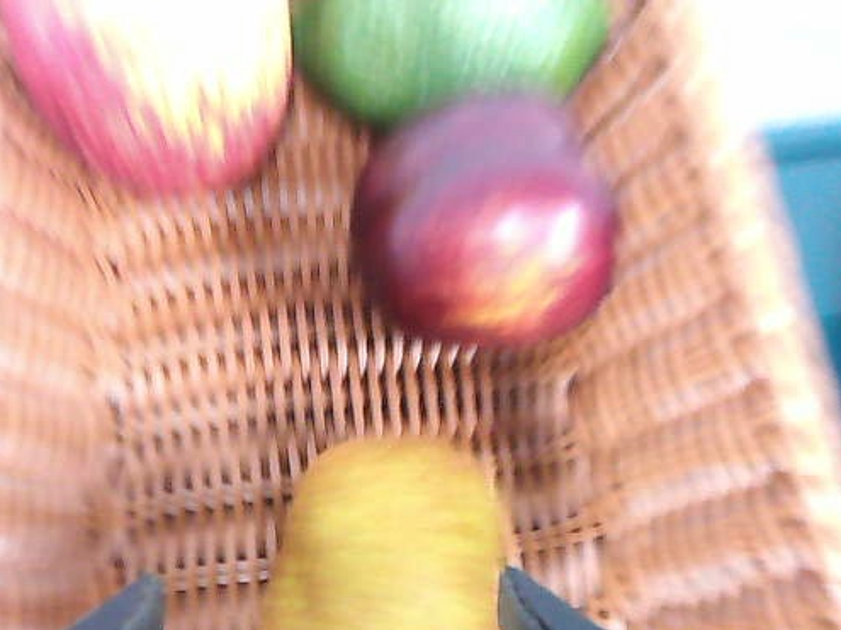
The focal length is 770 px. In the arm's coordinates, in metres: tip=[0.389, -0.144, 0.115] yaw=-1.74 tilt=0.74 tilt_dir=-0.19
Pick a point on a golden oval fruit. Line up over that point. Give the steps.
Golden oval fruit: at (381, 595)
Spot straight below the gripper: (336, 622)
Error right in the picture: about 0.009 m
Error up in the picture: about 0.006 m
Picture right, in the arm's axes = (cos(yaw), sin(yaw)) = (cos(-1.74), sin(-1.74)) = (-0.168, -0.986)
Picture up, in the arm's axes = (-sin(yaw), cos(yaw)) = (0.986, -0.168)
Move = error right * picture right + error up * picture up = 0.009 * (-0.168, -0.986) + 0.006 * (0.986, -0.168) = (0.004, -0.010) m
Goal = tip + move = (0.389, -0.144) + (0.004, -0.010) = (0.393, -0.154) m
Distance to move = sqrt(0.004^2 + (-0.010)^2) = 0.011 m
Lined up already (within 0.02 m)? 0.011 < 0.02, so yes
